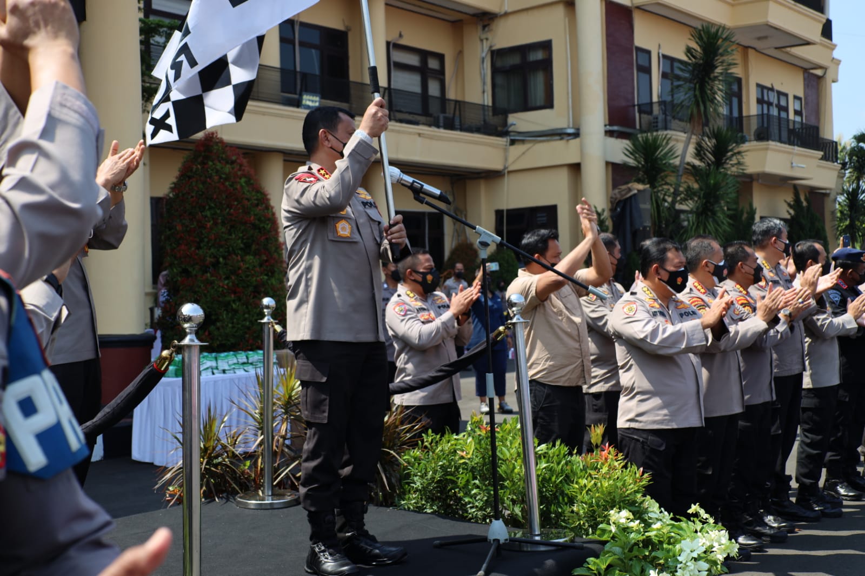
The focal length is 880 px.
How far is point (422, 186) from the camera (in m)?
4.484
